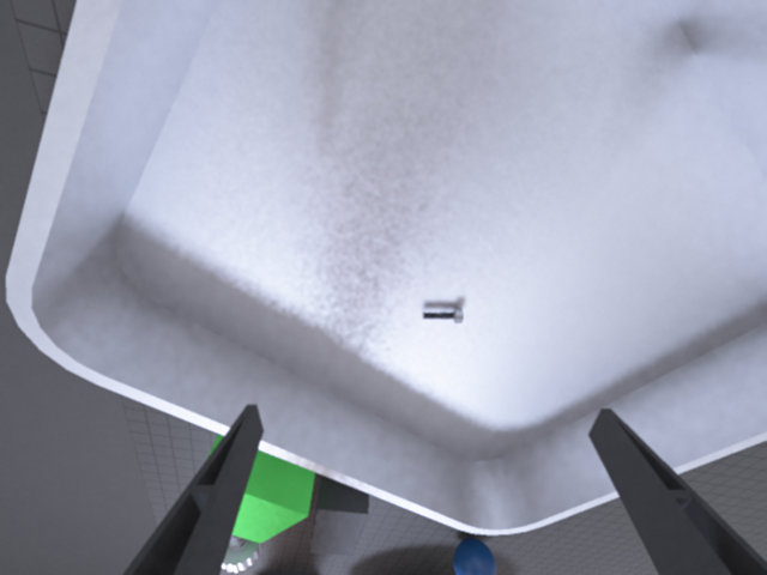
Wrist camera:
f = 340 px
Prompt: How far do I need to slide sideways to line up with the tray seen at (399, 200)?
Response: Left: 0.3 inches.

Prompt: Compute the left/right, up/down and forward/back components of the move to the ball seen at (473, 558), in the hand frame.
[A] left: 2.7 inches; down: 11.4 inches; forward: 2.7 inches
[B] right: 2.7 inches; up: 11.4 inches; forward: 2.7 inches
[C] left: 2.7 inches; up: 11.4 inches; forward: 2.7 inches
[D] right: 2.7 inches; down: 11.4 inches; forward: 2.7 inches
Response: D

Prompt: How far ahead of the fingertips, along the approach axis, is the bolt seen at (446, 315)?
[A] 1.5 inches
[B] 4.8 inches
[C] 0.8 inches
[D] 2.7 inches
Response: D

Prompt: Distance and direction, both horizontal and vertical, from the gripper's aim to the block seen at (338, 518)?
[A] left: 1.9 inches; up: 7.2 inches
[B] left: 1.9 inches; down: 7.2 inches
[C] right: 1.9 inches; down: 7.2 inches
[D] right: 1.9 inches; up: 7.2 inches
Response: B

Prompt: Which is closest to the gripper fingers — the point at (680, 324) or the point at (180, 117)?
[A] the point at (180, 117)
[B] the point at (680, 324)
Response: A

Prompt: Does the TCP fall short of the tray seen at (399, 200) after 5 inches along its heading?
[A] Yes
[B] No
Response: B

